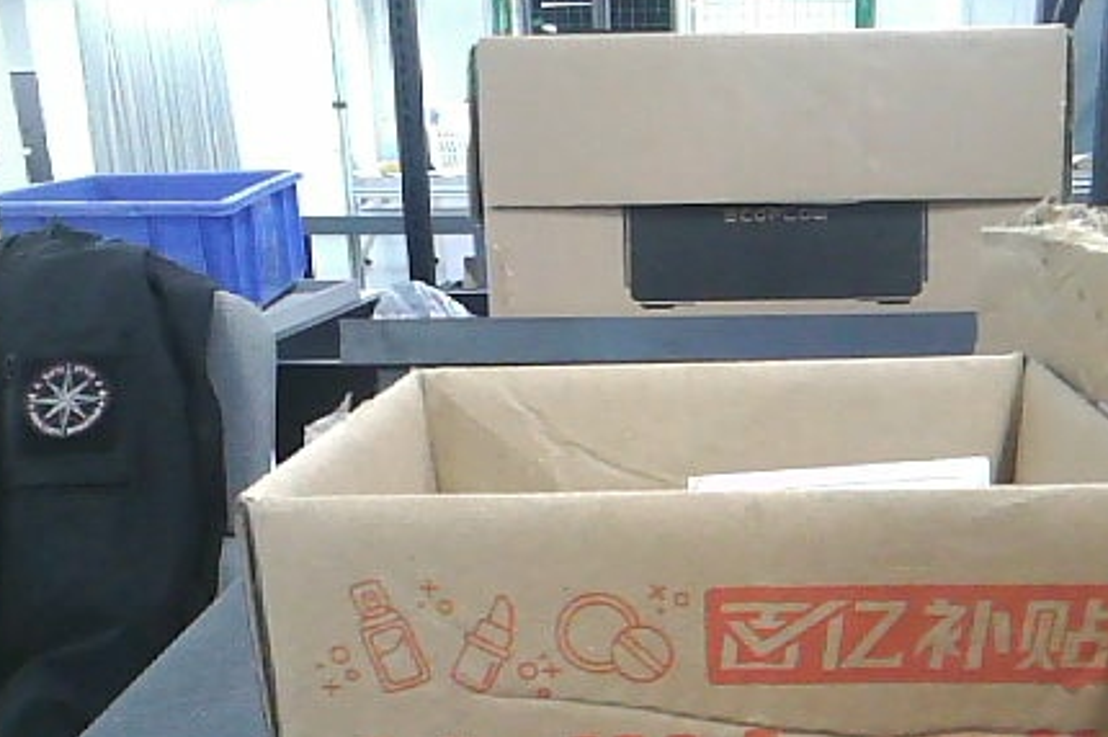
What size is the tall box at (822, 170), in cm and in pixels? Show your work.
Real size ~ 48.7 cm
Edges: (480, 176), (1065, 167)
Apparent size = sqrt((1065 - 480)**2 + (176 - 167)**2) = 585 px
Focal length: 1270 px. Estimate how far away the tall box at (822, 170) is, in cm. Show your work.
Depth = focal length * real size / apparent size = 1270 * 48.7 / 585 = 105.7 cm
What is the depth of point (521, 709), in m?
0.298
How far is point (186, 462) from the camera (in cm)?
121.4
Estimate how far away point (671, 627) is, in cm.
28.6
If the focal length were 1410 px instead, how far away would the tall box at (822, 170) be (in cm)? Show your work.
Depth = focal length * real size / apparent size = 1410 * 48.7 / 585 = 117.4 cm
